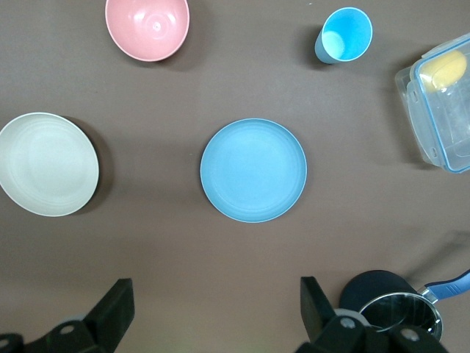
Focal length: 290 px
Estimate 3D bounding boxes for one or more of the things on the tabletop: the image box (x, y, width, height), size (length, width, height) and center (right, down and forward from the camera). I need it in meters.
- blue cup: [315, 7, 58, 57]; [0.084, 0.079, 0.057]; [0.177, -0.235, 0.480] m

